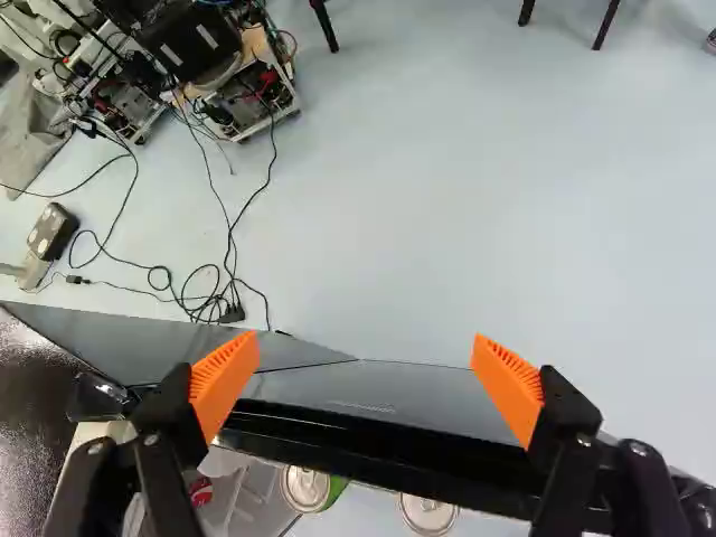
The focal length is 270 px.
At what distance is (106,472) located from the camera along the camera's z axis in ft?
0.300

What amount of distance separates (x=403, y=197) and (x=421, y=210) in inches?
4.08

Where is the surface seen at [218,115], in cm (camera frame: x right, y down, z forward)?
(-76.4, -83.8, 135.6)

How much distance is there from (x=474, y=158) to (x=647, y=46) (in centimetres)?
79.1

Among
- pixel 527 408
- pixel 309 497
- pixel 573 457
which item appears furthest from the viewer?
pixel 309 497

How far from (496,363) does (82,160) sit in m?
3.082

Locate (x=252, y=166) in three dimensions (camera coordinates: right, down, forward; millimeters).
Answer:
(-627, -614, 1445)

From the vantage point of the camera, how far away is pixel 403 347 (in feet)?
3.233

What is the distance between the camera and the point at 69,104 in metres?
1.457

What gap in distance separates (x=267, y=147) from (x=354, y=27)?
84.1 cm

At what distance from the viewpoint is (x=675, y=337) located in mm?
763

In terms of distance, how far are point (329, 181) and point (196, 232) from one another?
805mm

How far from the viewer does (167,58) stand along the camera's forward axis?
1.022m

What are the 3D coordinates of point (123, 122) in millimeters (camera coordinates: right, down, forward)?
(-1579, -1015, 1685)

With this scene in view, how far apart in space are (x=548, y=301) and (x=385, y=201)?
2.356ft

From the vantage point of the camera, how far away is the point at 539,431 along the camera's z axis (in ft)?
0.367

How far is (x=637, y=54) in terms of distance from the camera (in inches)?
38.77

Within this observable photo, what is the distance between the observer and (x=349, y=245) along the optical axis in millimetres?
1156

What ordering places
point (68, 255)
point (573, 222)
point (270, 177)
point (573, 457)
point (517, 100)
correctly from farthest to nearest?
point (68, 255) > point (270, 177) > point (517, 100) > point (573, 222) > point (573, 457)

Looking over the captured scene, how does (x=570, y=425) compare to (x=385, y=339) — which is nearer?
(x=570, y=425)

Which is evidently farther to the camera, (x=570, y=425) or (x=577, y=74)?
(x=577, y=74)

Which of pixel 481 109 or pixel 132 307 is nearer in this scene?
pixel 481 109

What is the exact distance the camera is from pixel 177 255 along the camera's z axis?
146.0 cm
